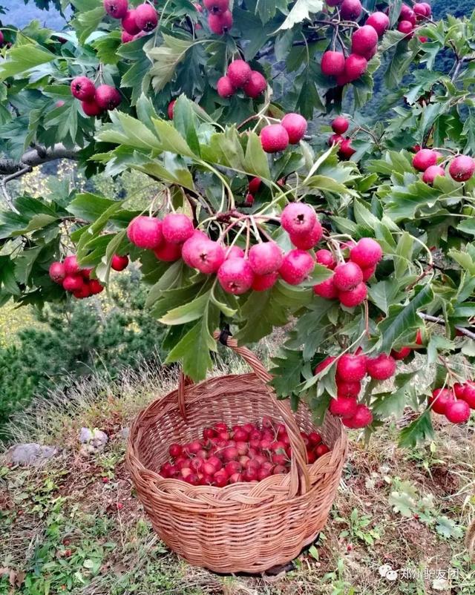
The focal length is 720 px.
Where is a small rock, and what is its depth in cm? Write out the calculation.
Position in the image: (30, 454)
Edges: (7, 456), (58, 451)
Size in the image = sqrt((58 - 7)^2 + (456 - 451)^2) = 51 px
Physical size ≈ 10.7 cm
Depth = focal length * physical size / size in the image = 720 * 10.7 / 51 = 151.1 cm
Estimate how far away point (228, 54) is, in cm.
72.7
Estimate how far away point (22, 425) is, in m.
1.669
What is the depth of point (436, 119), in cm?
88.4
